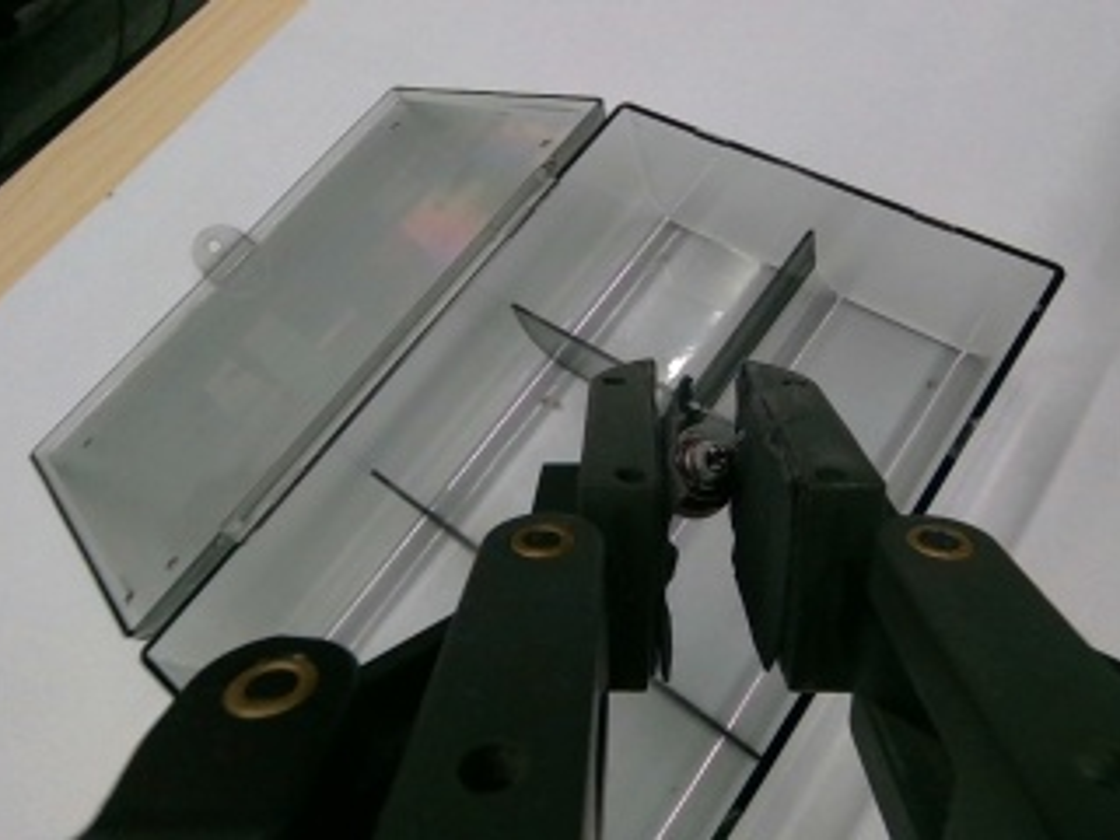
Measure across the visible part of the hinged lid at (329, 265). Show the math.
Actual size ≈ 20.4 cm
Edge pixels: (84, 549), (475, 96)
Size in the image = sqrt((475 - 84)^2 + (549 - 96)^2) = 598 px
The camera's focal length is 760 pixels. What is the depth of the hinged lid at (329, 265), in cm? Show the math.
Distance = focal length * actual size / size in the image = 760 * 20.4 / 598 = 25.9 cm
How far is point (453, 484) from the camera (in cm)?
21.9
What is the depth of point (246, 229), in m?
0.28
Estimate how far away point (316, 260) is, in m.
0.27
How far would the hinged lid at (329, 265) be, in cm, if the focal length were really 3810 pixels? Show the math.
Distance = focal length * actual size / size in the image = 3810 * 20.4 / 598 = 130.0 cm
